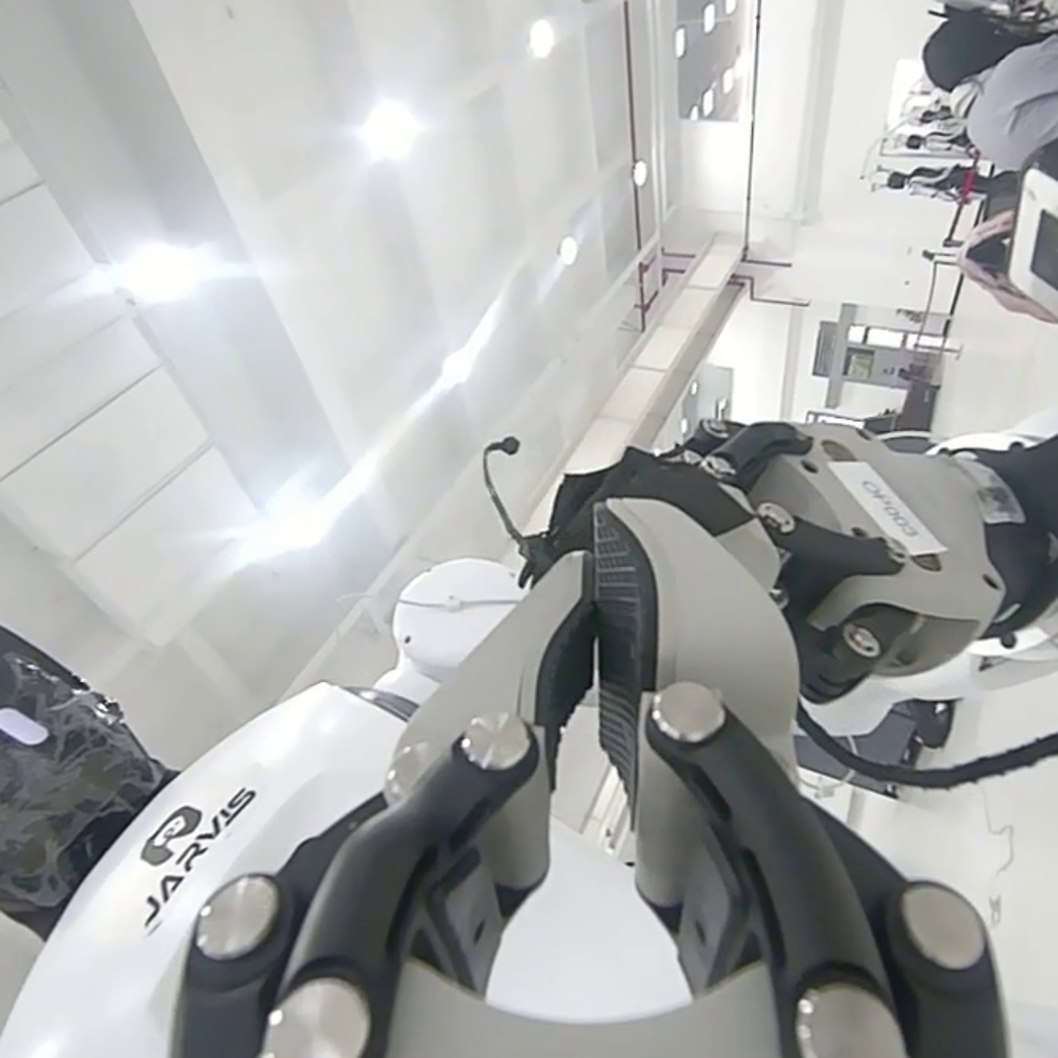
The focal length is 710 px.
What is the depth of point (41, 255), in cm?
281.2
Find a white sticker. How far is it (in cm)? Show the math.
Pixel: (908, 534)
Edge pixels: (844, 463), (925, 553)
Size in the image = sqrt((925 - 844)^2 + (553 - 463)^2) = 121 px
Real size: about 3.3 cm
Distance = focal length * real size / size in the image = 710 * 3.3 / 121 = 19.4 cm
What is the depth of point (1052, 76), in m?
2.012
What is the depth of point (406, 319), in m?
4.370
